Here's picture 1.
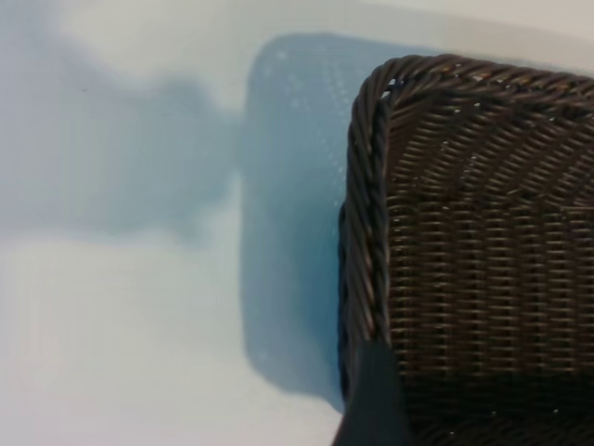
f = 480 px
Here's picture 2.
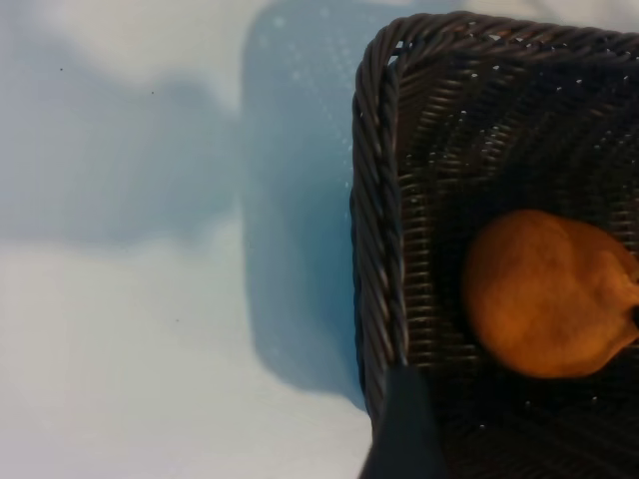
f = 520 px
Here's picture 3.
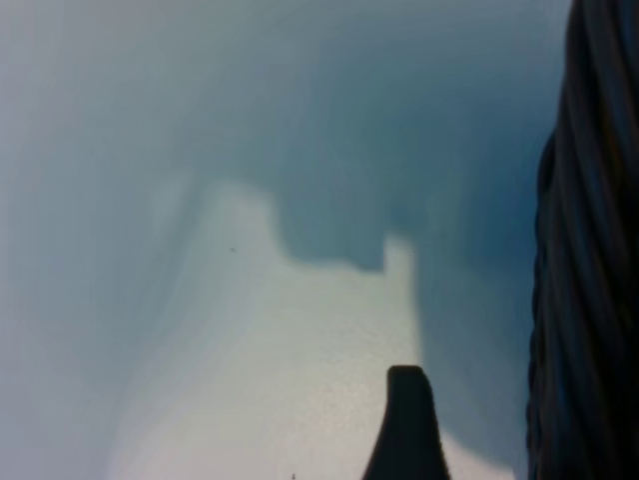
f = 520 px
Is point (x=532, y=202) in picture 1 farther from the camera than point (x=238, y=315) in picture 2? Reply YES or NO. YES
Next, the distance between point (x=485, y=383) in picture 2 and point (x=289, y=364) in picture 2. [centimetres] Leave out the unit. 10.7
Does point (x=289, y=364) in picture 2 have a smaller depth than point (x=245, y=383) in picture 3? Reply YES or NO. NO
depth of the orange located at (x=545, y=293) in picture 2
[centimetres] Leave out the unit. 23.6
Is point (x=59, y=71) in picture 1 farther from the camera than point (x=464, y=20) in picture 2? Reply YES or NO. YES
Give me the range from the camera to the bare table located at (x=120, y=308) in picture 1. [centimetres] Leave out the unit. 24.9
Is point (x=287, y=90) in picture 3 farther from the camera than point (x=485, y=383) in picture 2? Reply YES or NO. NO
